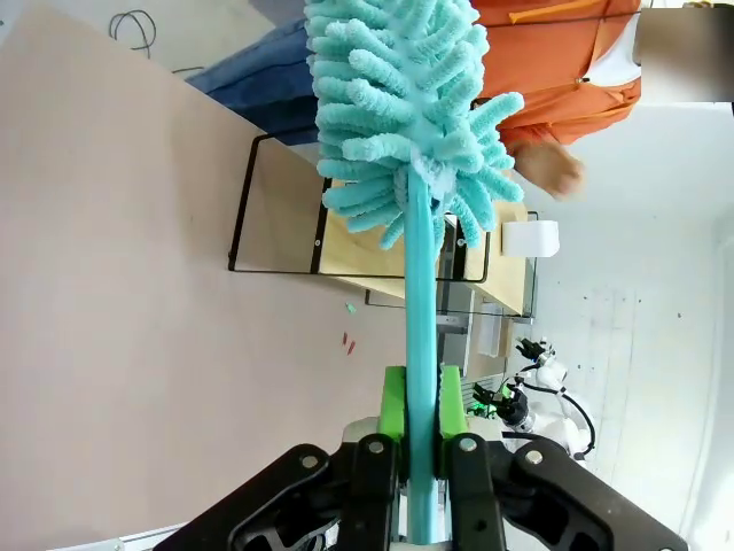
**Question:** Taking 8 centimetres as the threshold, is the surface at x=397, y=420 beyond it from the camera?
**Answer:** Yep

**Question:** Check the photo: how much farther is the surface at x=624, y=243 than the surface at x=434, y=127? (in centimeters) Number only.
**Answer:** 302.9

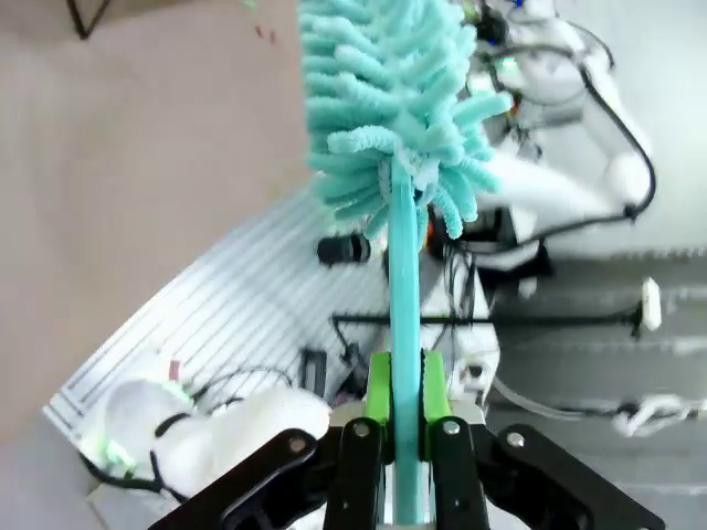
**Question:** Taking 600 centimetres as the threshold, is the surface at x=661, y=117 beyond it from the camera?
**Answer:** Nope

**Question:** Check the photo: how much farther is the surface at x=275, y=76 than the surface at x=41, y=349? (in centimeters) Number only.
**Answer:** 30.2

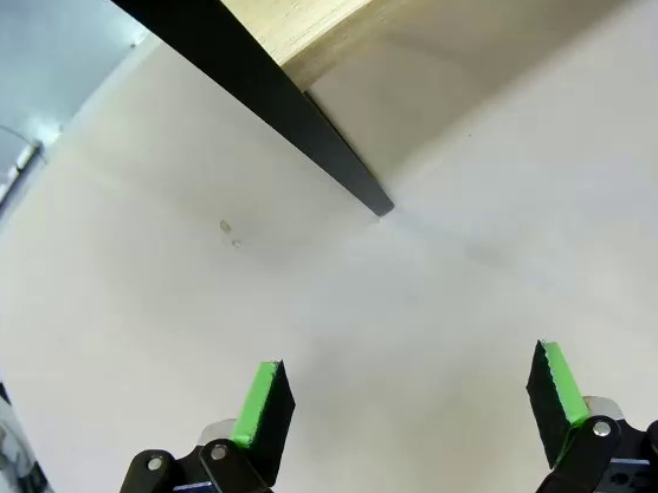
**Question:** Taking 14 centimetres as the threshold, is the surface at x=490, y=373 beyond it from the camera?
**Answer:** Yep

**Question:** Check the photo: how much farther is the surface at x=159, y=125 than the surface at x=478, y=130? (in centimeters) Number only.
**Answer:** 6.6

